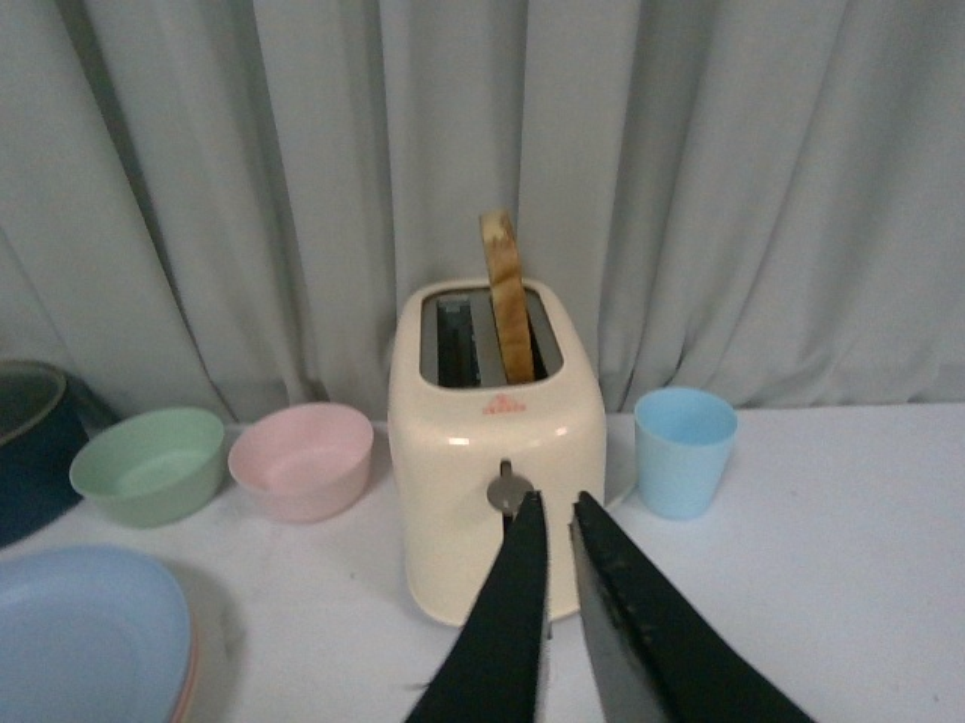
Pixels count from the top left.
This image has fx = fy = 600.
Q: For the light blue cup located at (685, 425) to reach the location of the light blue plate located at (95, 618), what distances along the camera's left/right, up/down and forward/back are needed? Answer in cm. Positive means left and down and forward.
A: 42.2, 12.1, -8.7
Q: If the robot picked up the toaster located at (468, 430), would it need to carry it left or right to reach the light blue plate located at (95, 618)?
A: left
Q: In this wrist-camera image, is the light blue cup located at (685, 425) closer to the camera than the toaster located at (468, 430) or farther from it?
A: farther
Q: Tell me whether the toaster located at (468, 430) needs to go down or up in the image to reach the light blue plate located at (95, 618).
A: down
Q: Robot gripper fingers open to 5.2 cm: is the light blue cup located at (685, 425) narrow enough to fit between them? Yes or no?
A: No.
